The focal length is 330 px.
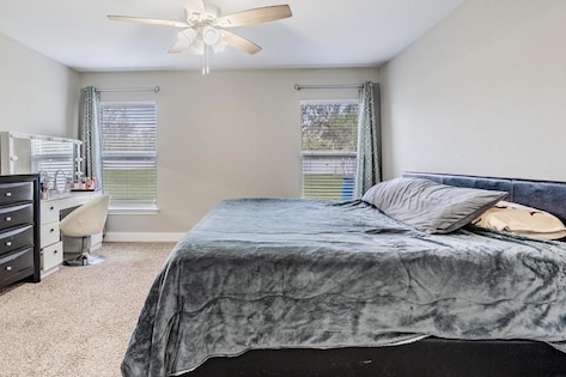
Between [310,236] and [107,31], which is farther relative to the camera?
[107,31]

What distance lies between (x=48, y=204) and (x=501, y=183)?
401cm

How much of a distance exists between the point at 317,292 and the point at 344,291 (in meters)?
0.12

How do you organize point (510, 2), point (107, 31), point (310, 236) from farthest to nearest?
point (107, 31)
point (510, 2)
point (310, 236)

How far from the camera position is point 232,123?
4616 mm

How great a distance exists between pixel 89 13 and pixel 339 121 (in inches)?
129

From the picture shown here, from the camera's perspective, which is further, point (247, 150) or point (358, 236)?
point (247, 150)

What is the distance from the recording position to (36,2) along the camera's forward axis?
2.45m

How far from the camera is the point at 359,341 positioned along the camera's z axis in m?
1.56

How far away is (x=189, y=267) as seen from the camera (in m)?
1.51

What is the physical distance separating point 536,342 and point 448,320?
384mm

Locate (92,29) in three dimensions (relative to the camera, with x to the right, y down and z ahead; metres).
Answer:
(-1.88, -1.57, 3.00)

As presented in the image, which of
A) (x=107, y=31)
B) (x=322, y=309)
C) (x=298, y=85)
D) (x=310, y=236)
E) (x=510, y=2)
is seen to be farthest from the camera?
(x=298, y=85)

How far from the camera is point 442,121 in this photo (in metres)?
3.29

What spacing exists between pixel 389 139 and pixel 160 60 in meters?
3.17

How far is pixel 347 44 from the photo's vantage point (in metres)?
3.76

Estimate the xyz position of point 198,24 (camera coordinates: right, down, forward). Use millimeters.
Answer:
(-645, -1242, 2389)

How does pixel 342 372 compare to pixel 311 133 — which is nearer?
pixel 342 372

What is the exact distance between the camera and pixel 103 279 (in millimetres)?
3165

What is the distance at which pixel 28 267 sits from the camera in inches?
115

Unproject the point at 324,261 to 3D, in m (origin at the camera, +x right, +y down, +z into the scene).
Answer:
(0.18, 0.33, 1.57)

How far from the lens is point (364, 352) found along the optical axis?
1.58 meters

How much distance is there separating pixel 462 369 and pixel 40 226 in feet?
11.6
